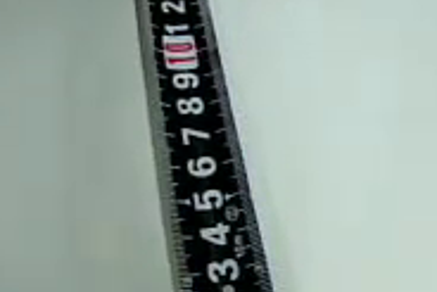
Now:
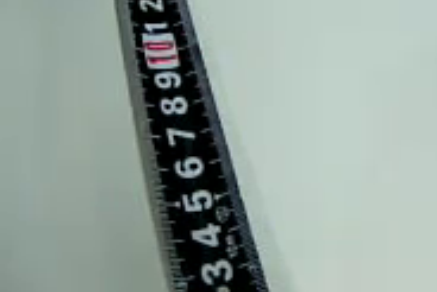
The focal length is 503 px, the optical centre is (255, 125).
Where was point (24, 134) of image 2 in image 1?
out of view
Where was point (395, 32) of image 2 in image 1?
out of view
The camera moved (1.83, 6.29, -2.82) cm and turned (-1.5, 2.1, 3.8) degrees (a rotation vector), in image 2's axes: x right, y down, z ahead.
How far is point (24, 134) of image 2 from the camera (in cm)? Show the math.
In image 1: out of view, so can't triangulate
Depth ≈ 16.0 cm
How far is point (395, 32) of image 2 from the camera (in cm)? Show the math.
In image 1: out of view, so can't triangulate
Depth ≈ 16.4 cm
